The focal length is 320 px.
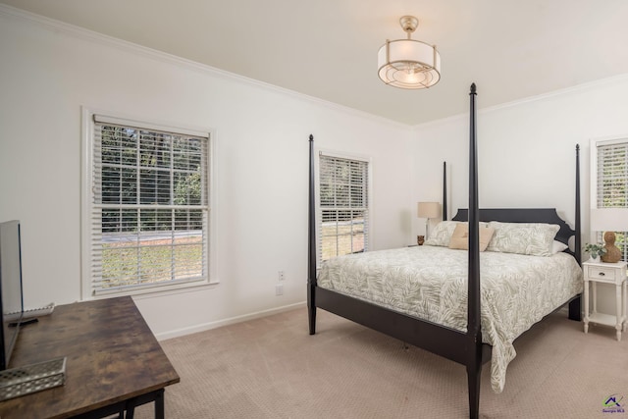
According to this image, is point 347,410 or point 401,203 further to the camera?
point 401,203

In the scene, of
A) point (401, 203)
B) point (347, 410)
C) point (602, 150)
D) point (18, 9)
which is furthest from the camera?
point (401, 203)

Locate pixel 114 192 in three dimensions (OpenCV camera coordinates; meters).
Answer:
(-1.69, -0.14, 2.74)

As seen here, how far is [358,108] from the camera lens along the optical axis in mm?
4438

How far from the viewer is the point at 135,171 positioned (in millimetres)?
2840

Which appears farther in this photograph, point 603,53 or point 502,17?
point 603,53

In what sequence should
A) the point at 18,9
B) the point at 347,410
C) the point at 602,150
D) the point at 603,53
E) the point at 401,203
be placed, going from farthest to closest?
the point at 401,203 > the point at 602,150 > the point at 603,53 > the point at 18,9 > the point at 347,410

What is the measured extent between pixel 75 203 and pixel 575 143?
16.6 ft

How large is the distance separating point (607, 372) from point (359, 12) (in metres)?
3.17

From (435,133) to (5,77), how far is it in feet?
16.2

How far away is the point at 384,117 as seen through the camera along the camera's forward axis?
4.86m

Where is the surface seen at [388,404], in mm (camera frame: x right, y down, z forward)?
(455, 1198, 1983)

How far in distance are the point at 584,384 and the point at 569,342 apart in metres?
0.84

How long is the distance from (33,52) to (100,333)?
2.29 m

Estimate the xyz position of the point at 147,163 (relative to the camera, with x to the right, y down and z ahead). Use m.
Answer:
(-1.50, -0.42, 2.91)

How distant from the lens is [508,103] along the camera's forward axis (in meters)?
4.17

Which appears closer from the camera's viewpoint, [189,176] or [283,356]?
[283,356]

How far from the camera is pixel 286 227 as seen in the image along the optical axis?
150 inches

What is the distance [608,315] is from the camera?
10.9 ft

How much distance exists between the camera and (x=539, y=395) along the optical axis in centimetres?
206

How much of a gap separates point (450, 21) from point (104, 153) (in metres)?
2.92

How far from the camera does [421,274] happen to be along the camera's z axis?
2312mm

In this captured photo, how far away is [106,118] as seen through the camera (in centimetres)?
267
